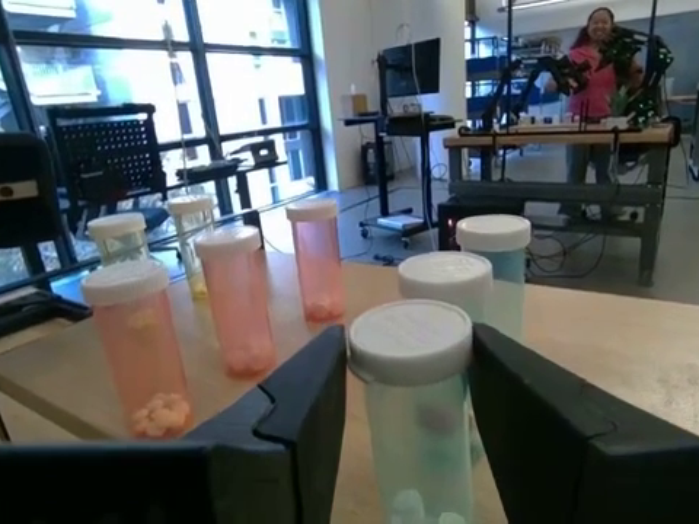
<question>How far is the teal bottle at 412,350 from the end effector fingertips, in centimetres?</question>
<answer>1.5 centimetres</answer>
